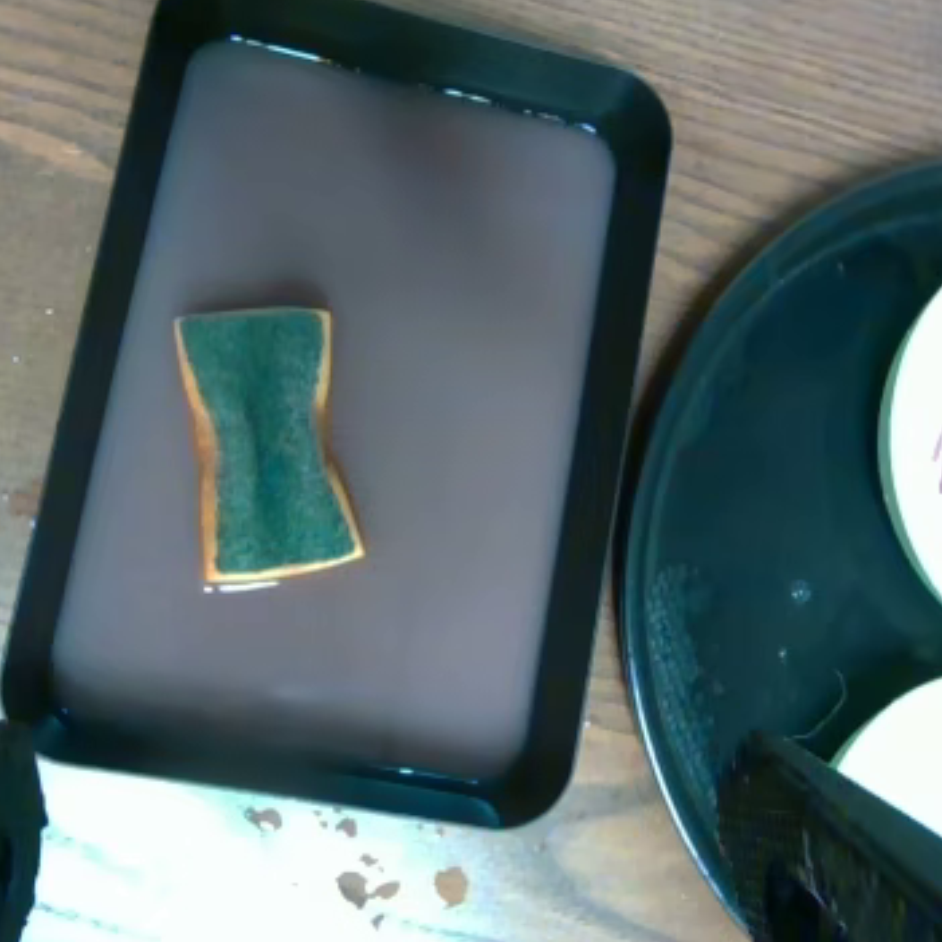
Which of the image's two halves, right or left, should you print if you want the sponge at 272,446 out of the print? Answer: right
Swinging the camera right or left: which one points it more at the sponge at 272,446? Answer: left
